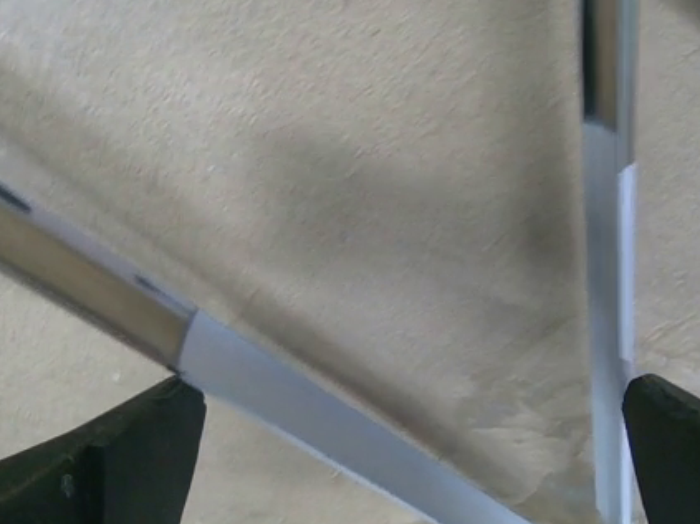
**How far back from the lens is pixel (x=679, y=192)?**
Measured from the camera, pixel (x=679, y=192) is 149 millimeters away.

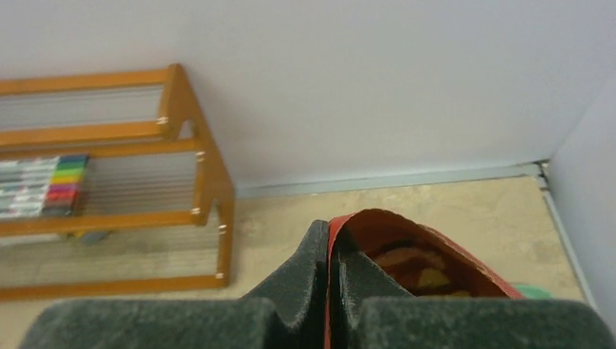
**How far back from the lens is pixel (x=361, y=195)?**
Measured from the camera, pixel (x=361, y=195) is 737 millimeters away.

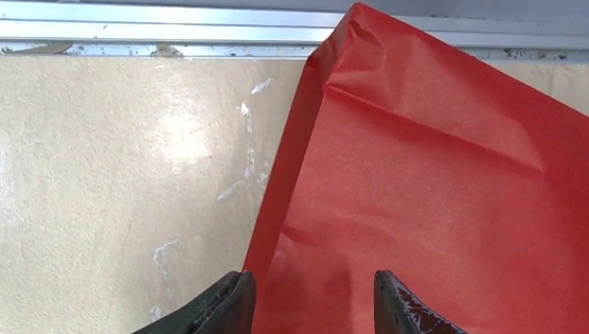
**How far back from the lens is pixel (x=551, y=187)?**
Measured from the camera, pixel (x=551, y=187) is 212 millimeters away.

